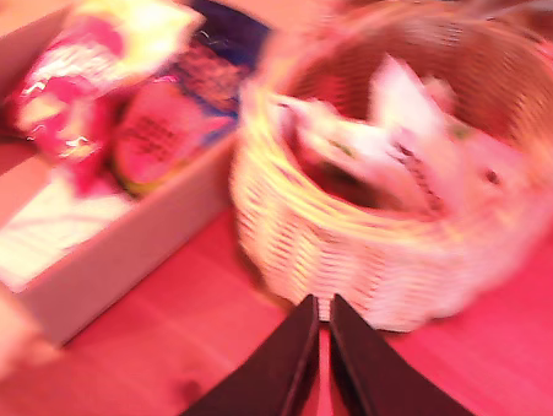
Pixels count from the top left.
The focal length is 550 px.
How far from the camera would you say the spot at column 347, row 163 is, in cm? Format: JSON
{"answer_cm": 30.1}
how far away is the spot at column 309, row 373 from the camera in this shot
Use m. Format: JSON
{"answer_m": 0.105}
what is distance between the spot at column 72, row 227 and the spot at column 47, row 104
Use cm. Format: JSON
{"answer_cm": 8.6}
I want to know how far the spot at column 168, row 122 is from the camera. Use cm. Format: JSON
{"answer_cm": 39.5}
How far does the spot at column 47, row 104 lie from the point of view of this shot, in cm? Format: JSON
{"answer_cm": 39.4}
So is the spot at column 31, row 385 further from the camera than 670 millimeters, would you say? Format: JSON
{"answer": false}
